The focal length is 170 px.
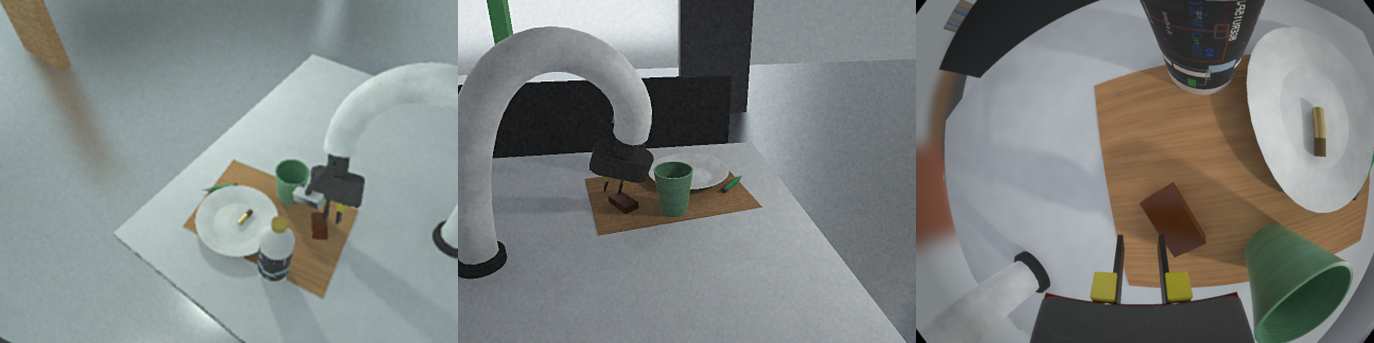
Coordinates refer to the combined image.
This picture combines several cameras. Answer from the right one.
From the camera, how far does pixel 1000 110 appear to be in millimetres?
244

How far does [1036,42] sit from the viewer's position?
208 mm

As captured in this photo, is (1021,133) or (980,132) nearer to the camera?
(1021,133)

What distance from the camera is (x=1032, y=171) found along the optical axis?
0.223 metres

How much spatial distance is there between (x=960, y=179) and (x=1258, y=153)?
81.5 cm

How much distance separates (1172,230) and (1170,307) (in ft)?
0.299

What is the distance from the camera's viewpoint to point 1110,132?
179mm

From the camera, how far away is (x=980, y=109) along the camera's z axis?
27.8cm

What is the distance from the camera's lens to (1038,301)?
11.01 inches

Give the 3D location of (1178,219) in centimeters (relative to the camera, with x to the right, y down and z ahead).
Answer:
(3.0, 4.3, 15.0)

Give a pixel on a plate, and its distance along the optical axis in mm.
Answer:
(1290, 117), 122 mm

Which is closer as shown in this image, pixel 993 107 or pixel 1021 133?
pixel 1021 133

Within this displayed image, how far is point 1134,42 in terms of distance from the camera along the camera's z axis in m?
0.163

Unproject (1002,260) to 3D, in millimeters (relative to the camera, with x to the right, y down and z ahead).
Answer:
(-379, 238, 305)

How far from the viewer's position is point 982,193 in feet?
0.965

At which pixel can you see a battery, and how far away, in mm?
[1319, 131], 103 mm

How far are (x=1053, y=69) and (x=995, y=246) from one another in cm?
45.3

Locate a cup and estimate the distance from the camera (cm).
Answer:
[1284, 273], 6.9 cm

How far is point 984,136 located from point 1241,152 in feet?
1.596

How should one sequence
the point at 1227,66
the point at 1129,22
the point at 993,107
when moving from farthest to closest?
the point at 993,107 → the point at 1129,22 → the point at 1227,66

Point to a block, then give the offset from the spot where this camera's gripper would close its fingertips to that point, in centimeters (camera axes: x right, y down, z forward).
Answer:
(1173, 220), offset (3.0, -1.3, 2.0)
